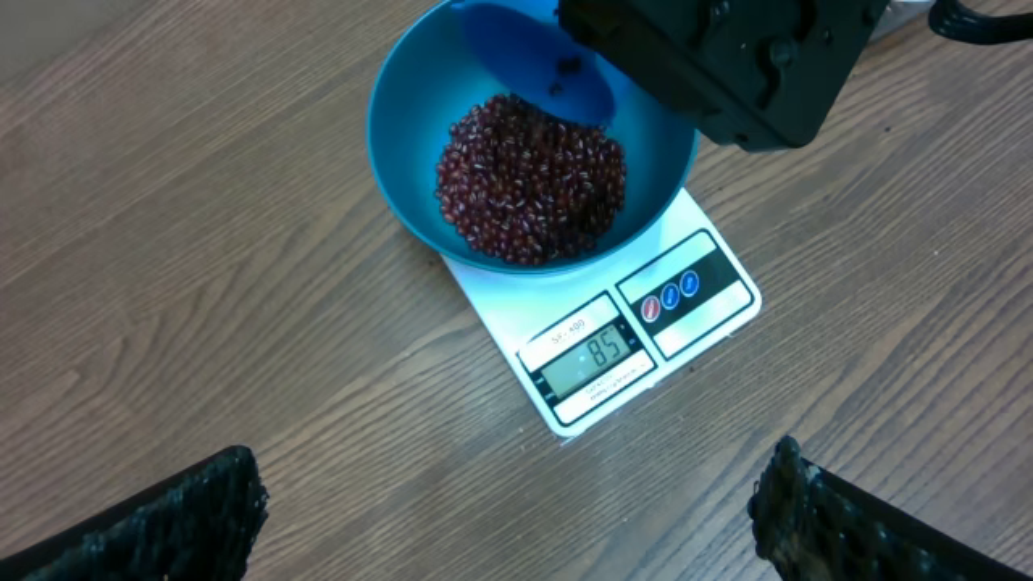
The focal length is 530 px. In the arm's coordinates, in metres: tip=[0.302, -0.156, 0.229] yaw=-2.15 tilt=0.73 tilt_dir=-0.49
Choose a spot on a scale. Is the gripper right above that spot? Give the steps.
Scale: at (601, 325)
Spot straight below the gripper: (544, 447)
Offset right in the picture ≈ 0.034 m
Offset up in the picture ≈ 0.072 m
Picture right, in the arm's axes = (cos(yaw), sin(yaw)) = (cos(-2.15), sin(-2.15)) = (-0.547, -0.837)
Picture up, in the arm's axes = (-sin(yaw), cos(yaw)) = (0.837, -0.547)
Move = offset right * picture right + offset up * picture up = 0.034 * (-0.547, -0.837) + 0.072 * (0.837, -0.547) = (0.042, -0.068) m
Target = tip + move = (0.302, -0.156) + (0.042, -0.068) = (0.344, -0.224) m
Distance to move = sqrt(0.042^2 + (-0.068)^2) = 0.080 m
Lined up (within 0.02 m)? 0.080 >= 0.02, so no
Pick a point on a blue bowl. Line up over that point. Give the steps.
Blue bowl: at (436, 81)
Spot straight below the gripper: (544, 447)
Offset right in the picture ≈ -0.061 m
Offset up in the picture ≈ 0.206 m
Picture right, in the arm's axes = (cos(yaw), sin(yaw)) = (cos(-2.15), sin(-2.15)) = (-0.547, -0.837)
Picture up, in the arm's axes = (-sin(yaw), cos(yaw)) = (0.837, -0.547)
Move = offset right * picture right + offset up * picture up = -0.061 * (-0.547, -0.837) + 0.206 * (0.837, -0.547) = (0.206, -0.062) m
Target = tip + move = (0.302, -0.156) + (0.206, -0.062) = (0.508, -0.218) m
Distance to move = sqrt(0.206^2 + (-0.062)^2) = 0.215 m
Lined up before moving (within 0.02 m)? 0.215 >= 0.02, so no
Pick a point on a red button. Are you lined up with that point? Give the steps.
Red button: at (651, 305)
Spot straight below the gripper: (544, 447)
Offset right in the picture ≈ 0.065 m
Offset up in the picture ≈ 0.083 m
Picture right, in the arm's axes = (cos(yaw), sin(yaw)) = (cos(-2.15), sin(-2.15)) = (-0.547, -0.837)
Picture up, in the arm's axes = (-sin(yaw), cos(yaw)) = (0.837, -0.547)
Move = offset right * picture right + offset up * picture up = 0.065 * (-0.547, -0.837) + 0.083 * (0.837, -0.547) = (0.034, -0.100) m
Target = tip + move = (0.302, -0.156) + (0.034, -0.100) = (0.336, -0.256) m
Distance to move = sqrt(0.034^2 + (-0.100)^2) = 0.106 m
Lined up (within 0.02 m)? 0.106 >= 0.02, so no
